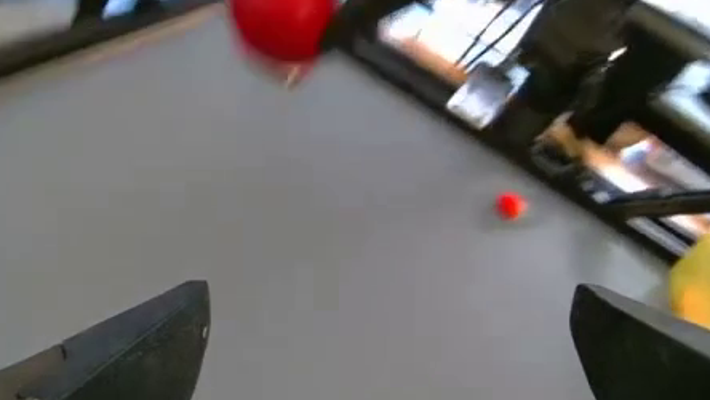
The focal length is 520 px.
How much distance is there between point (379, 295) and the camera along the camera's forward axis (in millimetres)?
381

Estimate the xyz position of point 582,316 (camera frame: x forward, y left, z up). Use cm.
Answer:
(10.2, -4.5, -2.3)

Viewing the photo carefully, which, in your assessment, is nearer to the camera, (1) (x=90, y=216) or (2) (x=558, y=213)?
(1) (x=90, y=216)

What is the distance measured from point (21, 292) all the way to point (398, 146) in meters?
0.358

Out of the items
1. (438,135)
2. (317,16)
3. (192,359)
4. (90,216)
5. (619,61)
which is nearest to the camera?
(192,359)

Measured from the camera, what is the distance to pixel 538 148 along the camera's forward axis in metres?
0.608

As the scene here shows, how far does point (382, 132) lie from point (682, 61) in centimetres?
50.7

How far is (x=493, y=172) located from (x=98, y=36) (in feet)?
1.344

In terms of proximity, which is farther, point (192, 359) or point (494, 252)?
point (494, 252)

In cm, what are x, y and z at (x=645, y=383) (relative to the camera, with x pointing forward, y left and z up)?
(8.3, -4.7, -3.0)

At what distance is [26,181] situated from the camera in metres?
0.331

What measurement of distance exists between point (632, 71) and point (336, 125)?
526mm

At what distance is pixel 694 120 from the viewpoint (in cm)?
77.7

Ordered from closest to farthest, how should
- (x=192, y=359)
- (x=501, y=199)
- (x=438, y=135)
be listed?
(x=192, y=359) → (x=501, y=199) → (x=438, y=135)

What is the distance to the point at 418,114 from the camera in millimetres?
596

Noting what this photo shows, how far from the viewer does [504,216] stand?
1.698ft

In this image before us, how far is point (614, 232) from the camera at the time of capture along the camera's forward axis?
22.87 inches

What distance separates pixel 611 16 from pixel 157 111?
42.4 centimetres

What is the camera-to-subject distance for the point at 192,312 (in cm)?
9.7

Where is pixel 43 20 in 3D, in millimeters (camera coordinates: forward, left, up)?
(446, 271, 156)

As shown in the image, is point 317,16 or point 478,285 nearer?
point 317,16

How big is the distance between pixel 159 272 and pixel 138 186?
76 mm

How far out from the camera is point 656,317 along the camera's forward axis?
88mm
